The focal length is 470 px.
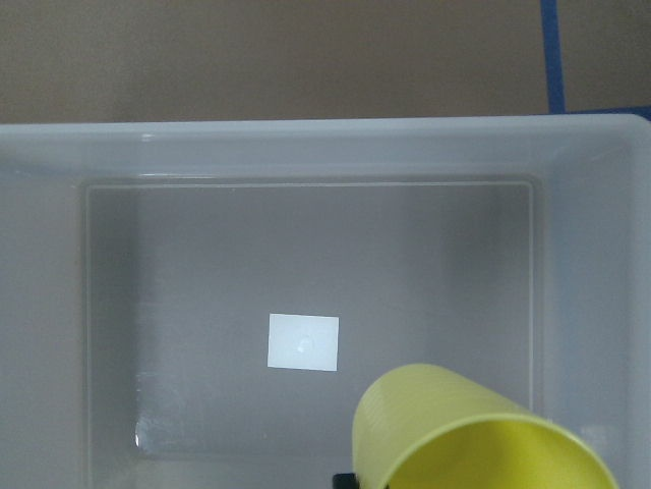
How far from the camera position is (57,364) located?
30.2cm

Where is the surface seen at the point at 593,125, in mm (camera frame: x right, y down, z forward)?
(112, -51, 198)

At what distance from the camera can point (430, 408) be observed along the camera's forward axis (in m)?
0.181

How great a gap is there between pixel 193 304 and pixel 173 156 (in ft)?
0.316

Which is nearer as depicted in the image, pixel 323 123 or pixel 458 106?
pixel 323 123

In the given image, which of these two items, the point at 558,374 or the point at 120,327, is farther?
the point at 120,327

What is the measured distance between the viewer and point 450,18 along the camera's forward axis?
29.9 cm

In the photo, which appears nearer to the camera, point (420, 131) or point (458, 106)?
point (420, 131)

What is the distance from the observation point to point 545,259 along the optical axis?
0.970ft

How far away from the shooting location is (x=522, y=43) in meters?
0.297

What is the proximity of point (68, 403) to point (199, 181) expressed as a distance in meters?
0.167

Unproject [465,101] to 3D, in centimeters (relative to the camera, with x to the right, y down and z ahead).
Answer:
(8.8, -9.2, 29.9)

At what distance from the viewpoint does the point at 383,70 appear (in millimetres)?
302

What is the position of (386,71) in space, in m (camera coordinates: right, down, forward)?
(0.038, -0.112, 0.301)

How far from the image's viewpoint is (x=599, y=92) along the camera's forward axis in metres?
0.296

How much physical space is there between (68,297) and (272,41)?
213 millimetres

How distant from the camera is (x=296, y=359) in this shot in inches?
11.99

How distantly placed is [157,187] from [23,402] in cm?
15.3

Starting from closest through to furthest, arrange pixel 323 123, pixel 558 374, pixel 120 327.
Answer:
pixel 323 123, pixel 558 374, pixel 120 327

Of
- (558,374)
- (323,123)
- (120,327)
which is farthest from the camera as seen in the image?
(120,327)

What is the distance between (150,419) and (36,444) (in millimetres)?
67

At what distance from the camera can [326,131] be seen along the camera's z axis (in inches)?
8.48

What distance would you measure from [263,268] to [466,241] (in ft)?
0.427
